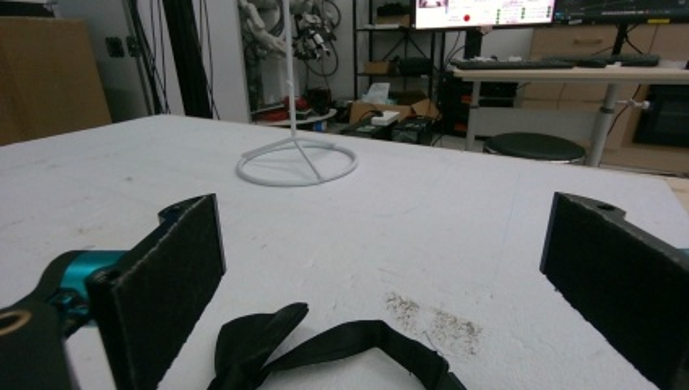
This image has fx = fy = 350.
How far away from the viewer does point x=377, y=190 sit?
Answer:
33.0 centimeters
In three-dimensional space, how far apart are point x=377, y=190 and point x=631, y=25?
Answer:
175.5 centimeters
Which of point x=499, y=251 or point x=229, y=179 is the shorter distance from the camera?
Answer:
Point x=499, y=251
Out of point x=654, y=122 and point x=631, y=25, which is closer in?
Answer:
Point x=631, y=25
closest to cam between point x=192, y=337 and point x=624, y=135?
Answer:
Point x=192, y=337
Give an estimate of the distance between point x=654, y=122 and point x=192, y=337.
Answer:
236.1 centimeters
